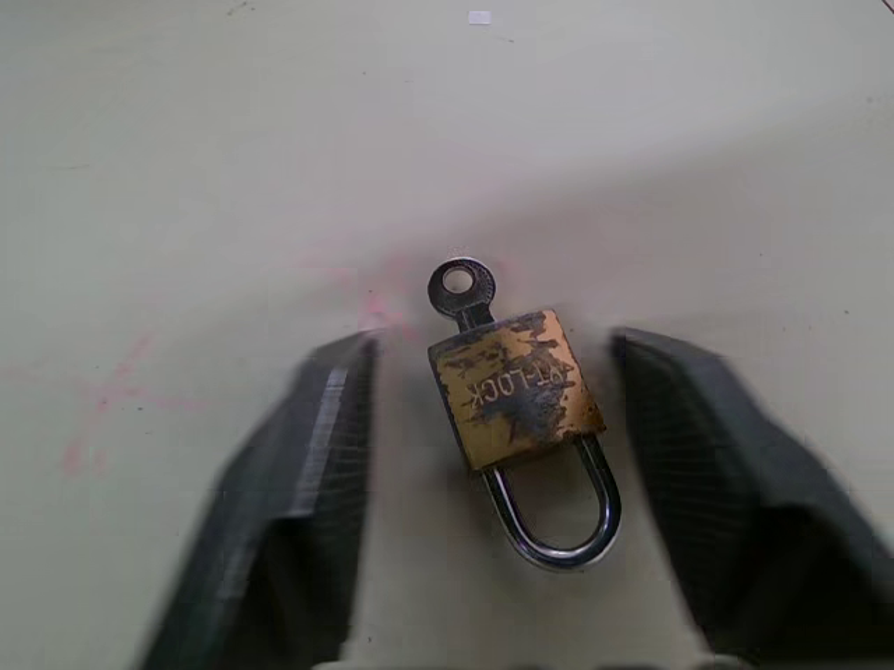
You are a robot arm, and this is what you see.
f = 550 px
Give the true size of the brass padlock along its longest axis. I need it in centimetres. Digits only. 6.0
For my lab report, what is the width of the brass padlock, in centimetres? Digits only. 2.3
